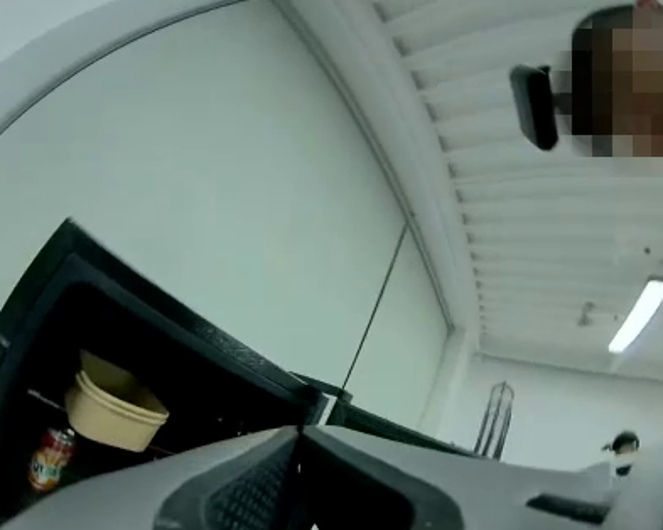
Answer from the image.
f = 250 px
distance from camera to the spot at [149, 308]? Roughly 0.19 meters.
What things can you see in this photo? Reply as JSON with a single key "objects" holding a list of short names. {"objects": ["beige container", "drink can", "black bin", "white wall panels", "ceiling light", "wire whisk-like object", "gripper"]}
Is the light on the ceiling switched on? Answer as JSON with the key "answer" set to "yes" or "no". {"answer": "yes"}
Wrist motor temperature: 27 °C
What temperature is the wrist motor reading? The wrist motor is reading 27 °C.
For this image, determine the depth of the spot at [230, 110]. Roughly 0.92 meters.
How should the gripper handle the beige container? Grip it gently by the rim or sides so that its thin wall isn't crushed.
